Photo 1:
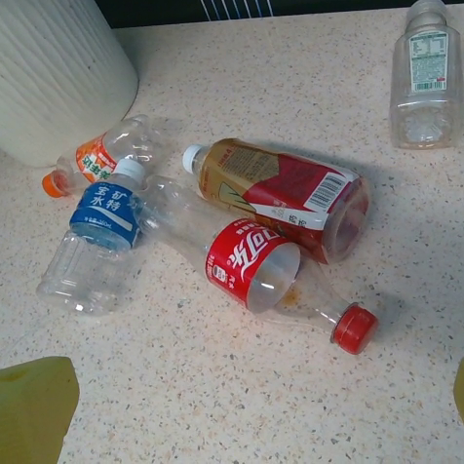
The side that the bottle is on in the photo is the right.
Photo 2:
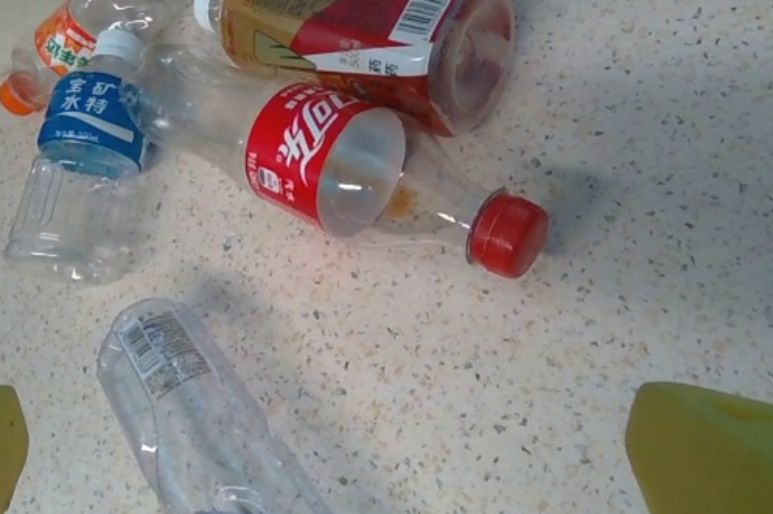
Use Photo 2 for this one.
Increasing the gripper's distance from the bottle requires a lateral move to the right.
